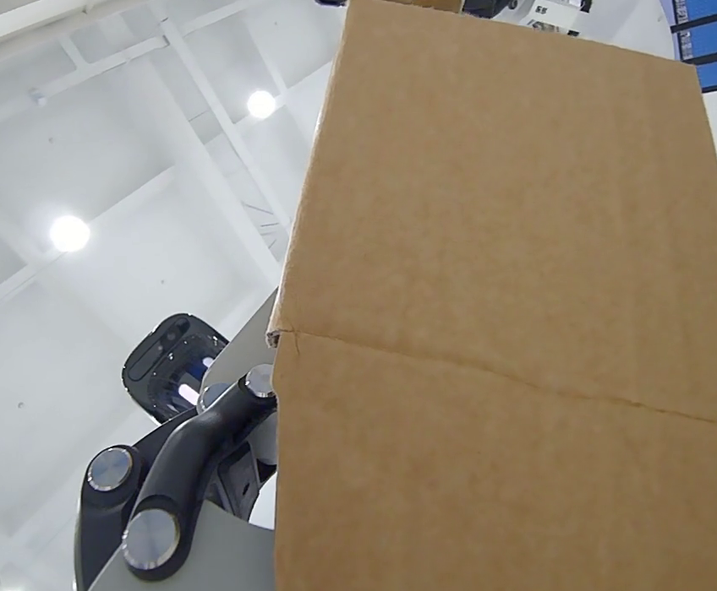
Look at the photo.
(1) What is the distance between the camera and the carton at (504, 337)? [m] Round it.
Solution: Maybe 0.06 meters.
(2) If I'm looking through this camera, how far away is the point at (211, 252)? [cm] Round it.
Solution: I'd estimate 338 centimeters.
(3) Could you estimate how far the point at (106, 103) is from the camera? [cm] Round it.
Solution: The depth is 271 centimeters.
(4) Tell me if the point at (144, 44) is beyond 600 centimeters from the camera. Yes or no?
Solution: No
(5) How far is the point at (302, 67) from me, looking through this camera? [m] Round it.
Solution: Its depth is about 3.53 meters.
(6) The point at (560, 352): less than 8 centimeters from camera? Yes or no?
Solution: Yes
